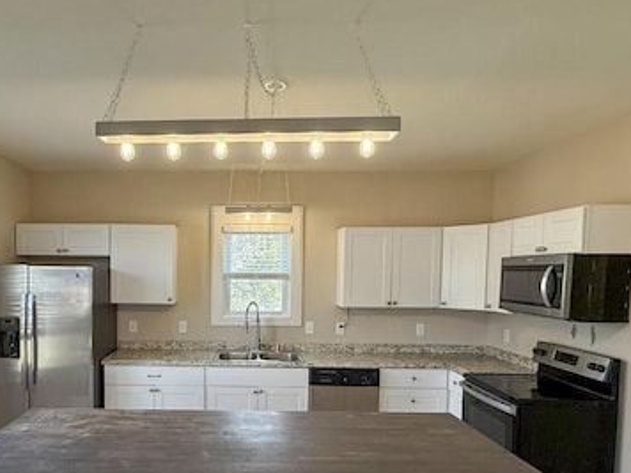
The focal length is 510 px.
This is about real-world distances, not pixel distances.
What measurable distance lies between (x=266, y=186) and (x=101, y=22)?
2856mm

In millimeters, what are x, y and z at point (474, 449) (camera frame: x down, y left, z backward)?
(922, -665, -2222)

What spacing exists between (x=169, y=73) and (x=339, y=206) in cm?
259

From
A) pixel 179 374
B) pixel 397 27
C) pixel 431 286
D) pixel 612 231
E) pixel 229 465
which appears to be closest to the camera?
pixel 229 465

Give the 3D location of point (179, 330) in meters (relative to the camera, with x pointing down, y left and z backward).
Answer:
(0.89, 1.29, -4.59)

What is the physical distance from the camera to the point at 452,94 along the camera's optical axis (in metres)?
3.04

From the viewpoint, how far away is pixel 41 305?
3626 millimetres

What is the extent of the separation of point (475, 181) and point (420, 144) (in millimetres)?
1266

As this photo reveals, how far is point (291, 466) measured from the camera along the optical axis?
74.4 inches

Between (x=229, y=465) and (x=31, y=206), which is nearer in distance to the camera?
(x=229, y=465)

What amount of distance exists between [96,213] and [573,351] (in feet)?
13.0

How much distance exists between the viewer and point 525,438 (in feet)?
10.5

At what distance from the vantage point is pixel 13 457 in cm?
174

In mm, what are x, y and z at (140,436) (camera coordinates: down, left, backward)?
(901, 785, -2101)

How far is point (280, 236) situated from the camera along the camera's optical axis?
4789 mm

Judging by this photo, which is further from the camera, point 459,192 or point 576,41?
point 459,192

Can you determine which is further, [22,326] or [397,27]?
[22,326]

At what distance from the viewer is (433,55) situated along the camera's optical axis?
2.51 meters

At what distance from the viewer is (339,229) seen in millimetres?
4812

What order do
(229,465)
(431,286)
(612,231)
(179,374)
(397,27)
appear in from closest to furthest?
1. (229,465)
2. (397,27)
3. (612,231)
4. (179,374)
5. (431,286)

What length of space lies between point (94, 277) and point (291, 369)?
1.76 m

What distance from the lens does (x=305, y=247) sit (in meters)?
4.82

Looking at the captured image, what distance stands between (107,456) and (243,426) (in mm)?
700
